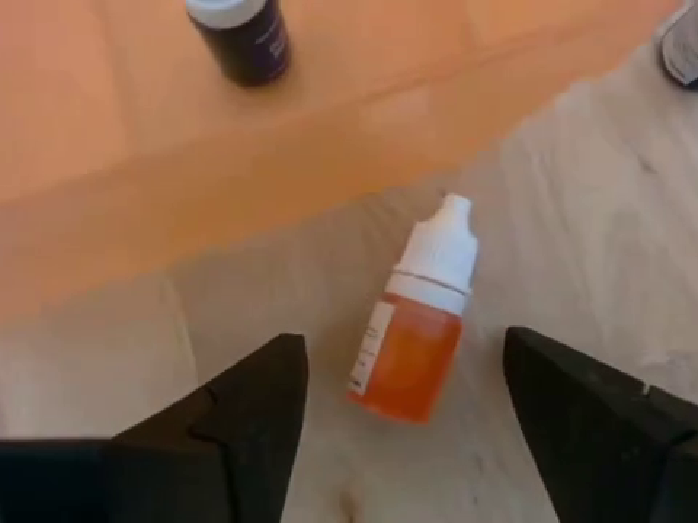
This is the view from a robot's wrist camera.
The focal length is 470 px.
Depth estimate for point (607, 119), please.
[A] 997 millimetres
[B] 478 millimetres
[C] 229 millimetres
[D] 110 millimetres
D
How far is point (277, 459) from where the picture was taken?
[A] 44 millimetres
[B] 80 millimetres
B
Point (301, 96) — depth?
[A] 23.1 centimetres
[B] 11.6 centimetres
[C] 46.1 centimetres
B
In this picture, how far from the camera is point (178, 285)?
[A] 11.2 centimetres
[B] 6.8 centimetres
A
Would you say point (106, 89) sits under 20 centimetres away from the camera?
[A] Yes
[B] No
A
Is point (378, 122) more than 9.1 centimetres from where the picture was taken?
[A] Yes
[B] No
A
